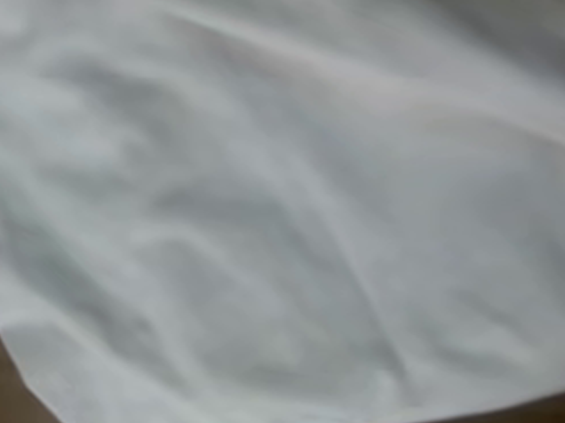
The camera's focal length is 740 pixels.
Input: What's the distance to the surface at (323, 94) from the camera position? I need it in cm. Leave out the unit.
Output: 24.6
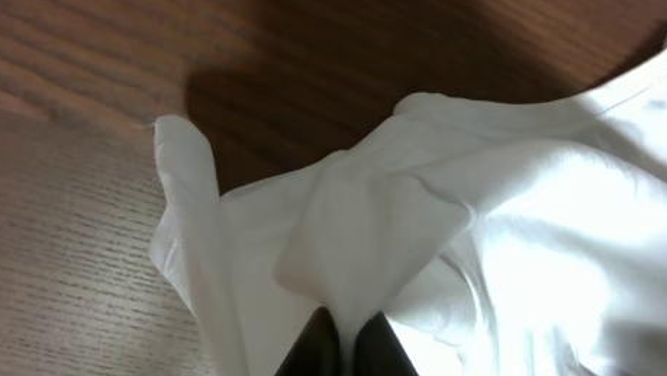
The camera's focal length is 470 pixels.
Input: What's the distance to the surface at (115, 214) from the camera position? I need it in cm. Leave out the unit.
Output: 22.4
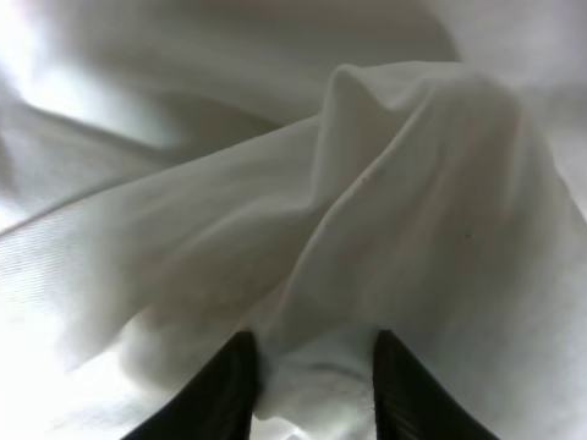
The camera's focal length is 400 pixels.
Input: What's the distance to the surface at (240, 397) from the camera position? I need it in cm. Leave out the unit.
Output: 7.8
